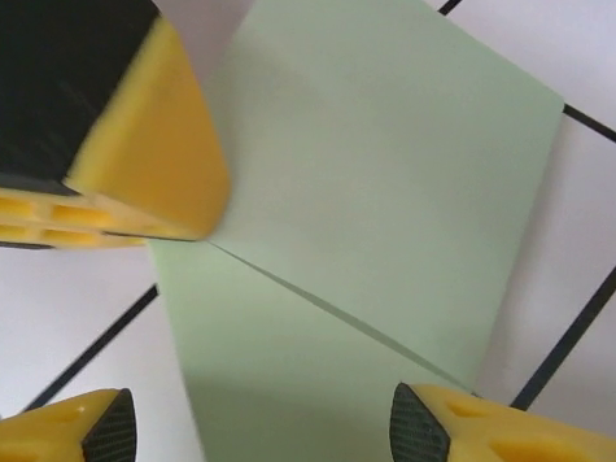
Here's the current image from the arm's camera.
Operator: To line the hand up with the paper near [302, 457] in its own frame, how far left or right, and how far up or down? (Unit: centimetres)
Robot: 1.0 cm right and 3.6 cm down
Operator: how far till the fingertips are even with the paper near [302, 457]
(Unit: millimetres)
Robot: 21 mm
